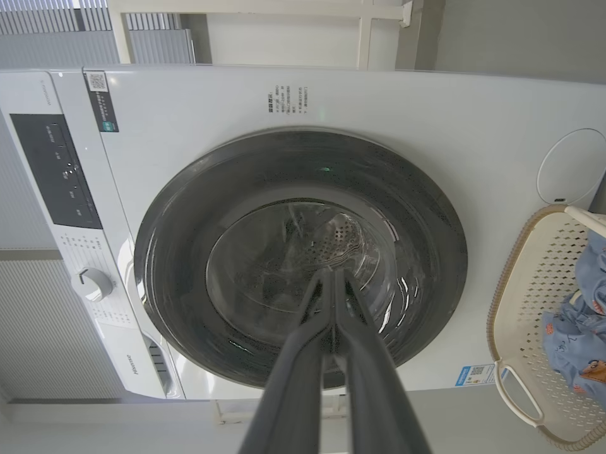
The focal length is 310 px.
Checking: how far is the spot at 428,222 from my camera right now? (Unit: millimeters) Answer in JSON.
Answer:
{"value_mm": 384}
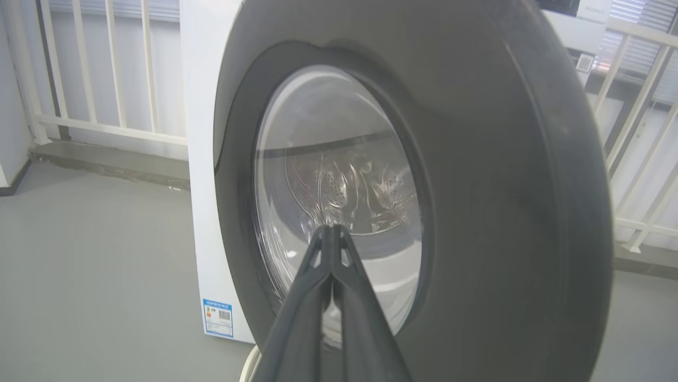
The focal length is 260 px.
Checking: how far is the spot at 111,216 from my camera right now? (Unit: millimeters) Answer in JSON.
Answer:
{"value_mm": 980}
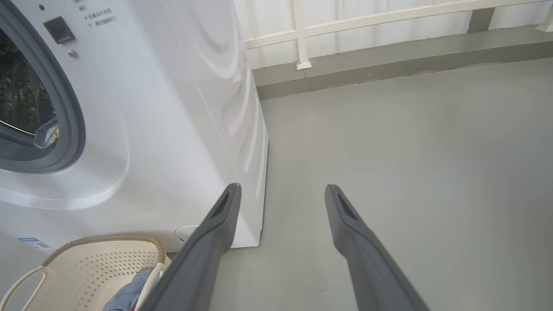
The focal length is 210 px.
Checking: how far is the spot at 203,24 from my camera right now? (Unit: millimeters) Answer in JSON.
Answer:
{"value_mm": 303}
